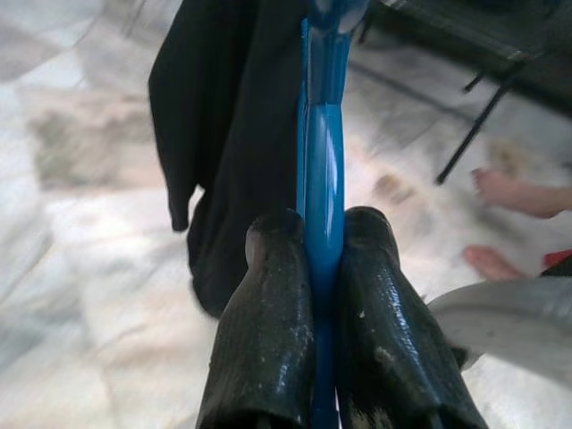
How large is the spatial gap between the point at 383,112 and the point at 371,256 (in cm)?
111.3

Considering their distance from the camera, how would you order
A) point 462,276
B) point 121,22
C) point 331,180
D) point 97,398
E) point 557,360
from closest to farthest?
point 331,180 < point 557,360 < point 97,398 < point 462,276 < point 121,22

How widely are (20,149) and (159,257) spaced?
17.55 inches

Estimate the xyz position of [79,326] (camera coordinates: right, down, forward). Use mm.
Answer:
(-416, 218, 709)

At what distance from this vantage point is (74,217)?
0.807 metres

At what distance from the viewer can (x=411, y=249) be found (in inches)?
35.75

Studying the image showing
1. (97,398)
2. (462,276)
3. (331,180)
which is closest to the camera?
(331,180)

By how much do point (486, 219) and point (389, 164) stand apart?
0.310m

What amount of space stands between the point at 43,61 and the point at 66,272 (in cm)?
62.2

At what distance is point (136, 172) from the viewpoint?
0.877 m

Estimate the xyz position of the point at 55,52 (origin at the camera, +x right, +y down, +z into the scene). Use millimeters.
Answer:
(-649, -466, 989)

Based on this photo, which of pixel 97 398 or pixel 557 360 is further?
pixel 97 398

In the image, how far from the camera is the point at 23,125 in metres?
0.880

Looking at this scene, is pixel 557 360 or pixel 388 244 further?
pixel 557 360

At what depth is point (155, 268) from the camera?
785mm

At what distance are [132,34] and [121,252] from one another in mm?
696

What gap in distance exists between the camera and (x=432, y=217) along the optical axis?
0.961 metres

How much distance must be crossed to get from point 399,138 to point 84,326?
938mm

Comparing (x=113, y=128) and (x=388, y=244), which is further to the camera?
(x=113, y=128)

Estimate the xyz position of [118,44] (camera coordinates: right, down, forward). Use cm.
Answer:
(-49.6, -51.2, 103.9)

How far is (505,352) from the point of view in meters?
0.359

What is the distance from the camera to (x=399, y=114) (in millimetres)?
1104

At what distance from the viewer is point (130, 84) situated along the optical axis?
98.4cm
